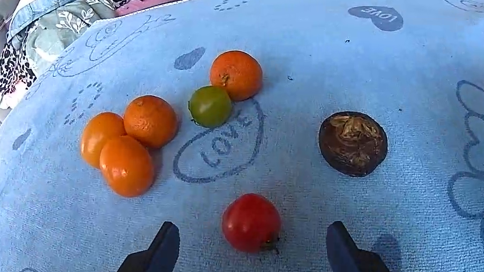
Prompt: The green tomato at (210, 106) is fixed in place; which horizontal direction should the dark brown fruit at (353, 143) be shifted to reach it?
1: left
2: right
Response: 1

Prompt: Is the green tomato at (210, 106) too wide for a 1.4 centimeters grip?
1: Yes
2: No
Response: 1

